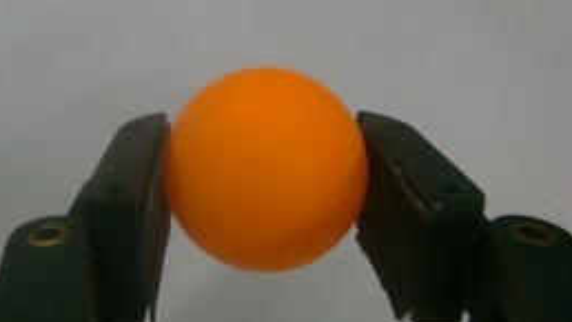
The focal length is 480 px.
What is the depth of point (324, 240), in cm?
7.7
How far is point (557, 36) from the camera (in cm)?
30.5
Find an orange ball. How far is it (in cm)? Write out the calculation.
Pixel: (264, 174)
Opposite edges: (266, 69), (266, 269)
Apparent span = 269 − 69 = 200 px
Actual span ≈ 3.2 cm
Distance = focal length × actual span ÷ apparent span = 480 × 3.2 ÷ 200 = 7.7 cm
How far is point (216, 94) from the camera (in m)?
0.078
